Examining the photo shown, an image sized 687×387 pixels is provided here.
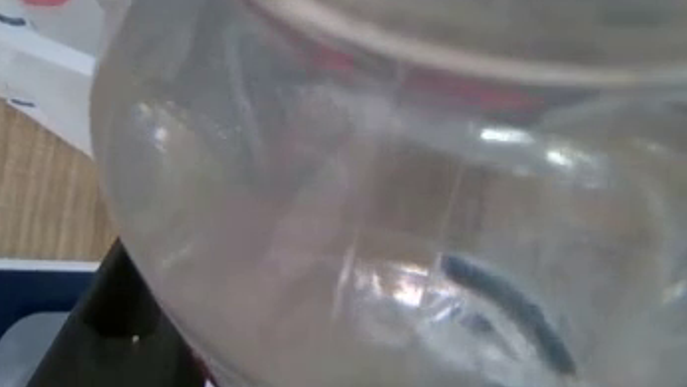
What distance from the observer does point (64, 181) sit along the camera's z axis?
0.263 meters

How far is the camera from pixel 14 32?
17.7cm

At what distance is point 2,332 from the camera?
181mm

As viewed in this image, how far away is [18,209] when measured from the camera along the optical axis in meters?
0.248

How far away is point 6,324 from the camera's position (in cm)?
18.2

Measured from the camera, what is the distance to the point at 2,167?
0.821 feet

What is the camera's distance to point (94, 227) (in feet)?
0.859
